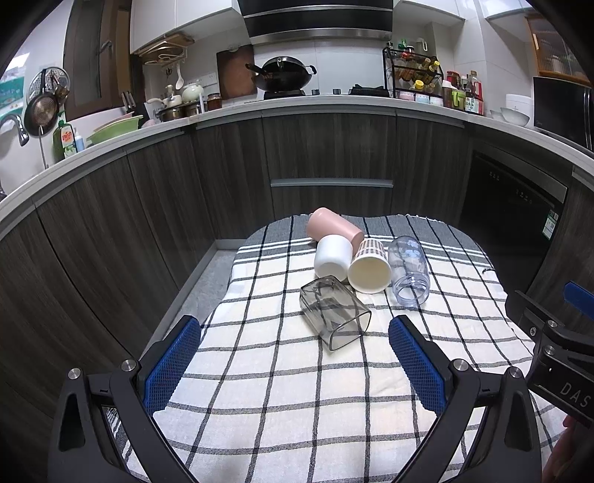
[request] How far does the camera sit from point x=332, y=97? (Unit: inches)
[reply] Measured from the camera, point x=332, y=97 is 30.1 inches away.
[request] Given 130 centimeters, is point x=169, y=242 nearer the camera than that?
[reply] yes
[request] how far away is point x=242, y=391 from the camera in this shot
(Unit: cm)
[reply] The estimated depth of point x=242, y=391 from the camera is 24.2 centimeters.
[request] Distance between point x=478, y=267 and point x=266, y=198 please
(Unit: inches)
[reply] The Euclidean distance from point x=478, y=267 to point x=266, y=198 measures 38.1 inches.
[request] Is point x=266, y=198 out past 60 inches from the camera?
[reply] no
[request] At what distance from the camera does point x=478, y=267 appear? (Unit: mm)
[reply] The camera sees point x=478, y=267 at a depth of 380 millimeters.
